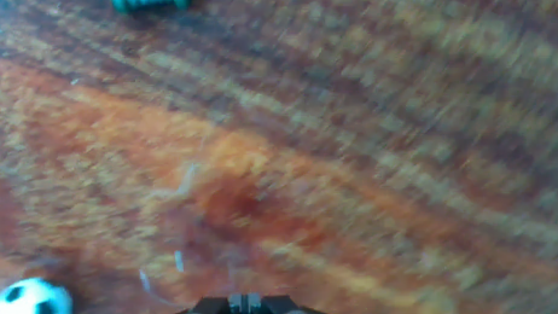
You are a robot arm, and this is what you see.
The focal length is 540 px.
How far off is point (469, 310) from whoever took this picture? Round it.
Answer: approximately 11 inches
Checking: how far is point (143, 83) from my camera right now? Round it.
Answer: approximately 11 inches
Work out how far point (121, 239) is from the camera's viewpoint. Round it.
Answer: approximately 11 inches
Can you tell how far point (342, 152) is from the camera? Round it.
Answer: approximately 11 inches
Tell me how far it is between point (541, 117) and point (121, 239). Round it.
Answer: approximately 9 inches
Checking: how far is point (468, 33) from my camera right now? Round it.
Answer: approximately 11 inches
